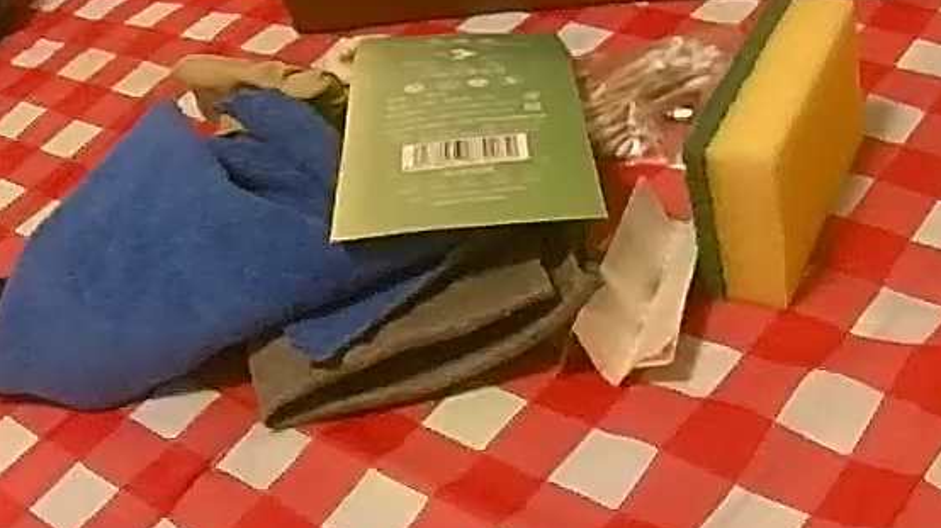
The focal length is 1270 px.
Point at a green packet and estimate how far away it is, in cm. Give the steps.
Pixel: (462, 133)
Opposite edges: (343, 140), (585, 121)
Span in the image = sqrt((585 - 343)^2 + (140 - 121)^2) = 243 px
True span: about 9.4 cm
Distance from the camera = focal length * true span / span in the image = 1270 * 9.4 / 243 = 49.1 cm
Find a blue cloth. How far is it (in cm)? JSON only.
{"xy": [165, 260], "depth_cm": 45.5}
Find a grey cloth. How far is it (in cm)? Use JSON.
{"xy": [420, 345], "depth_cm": 43.5}
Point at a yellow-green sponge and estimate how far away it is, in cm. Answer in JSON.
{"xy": [785, 141], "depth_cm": 40.9}
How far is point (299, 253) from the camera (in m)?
0.436
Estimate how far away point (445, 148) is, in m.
0.466
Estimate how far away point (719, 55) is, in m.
0.523
